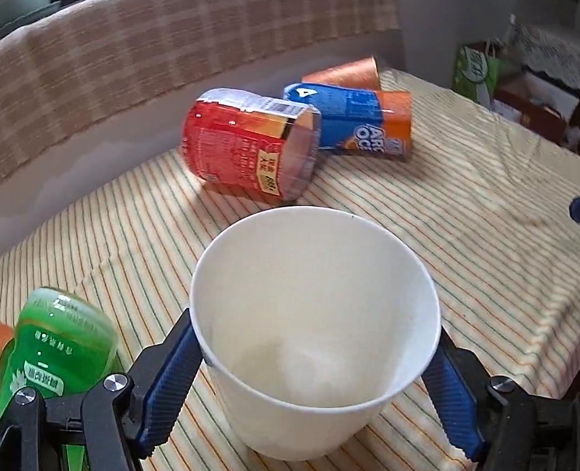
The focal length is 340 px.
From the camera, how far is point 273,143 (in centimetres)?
22.7

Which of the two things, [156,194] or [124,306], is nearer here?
[124,306]

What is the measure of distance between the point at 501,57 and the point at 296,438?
3.157 ft

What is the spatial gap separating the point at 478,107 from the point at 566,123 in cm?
32.8

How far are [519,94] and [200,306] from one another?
84.3 cm

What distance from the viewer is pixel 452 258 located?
0.224 meters

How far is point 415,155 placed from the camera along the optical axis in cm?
31.2

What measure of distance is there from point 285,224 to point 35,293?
15.0cm

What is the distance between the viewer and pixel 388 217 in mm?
257

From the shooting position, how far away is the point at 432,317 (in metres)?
0.092

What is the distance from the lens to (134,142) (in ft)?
1.118

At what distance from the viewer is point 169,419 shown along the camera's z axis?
0.247ft

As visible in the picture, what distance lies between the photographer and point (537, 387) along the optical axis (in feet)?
0.477

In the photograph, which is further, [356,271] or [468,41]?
[468,41]

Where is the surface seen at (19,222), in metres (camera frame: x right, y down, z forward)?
(-0.304, -0.013, 0.288)

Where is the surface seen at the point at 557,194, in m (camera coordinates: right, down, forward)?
(0.266, -0.040, 0.256)

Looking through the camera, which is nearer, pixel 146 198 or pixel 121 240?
pixel 121 240

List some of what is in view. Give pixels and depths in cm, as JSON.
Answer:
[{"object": "striped cloth", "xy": [496, 222], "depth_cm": 24.3}, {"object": "green cup", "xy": [53, 358], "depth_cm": 13.0}, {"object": "white cup", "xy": [312, 347], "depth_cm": 14.3}]
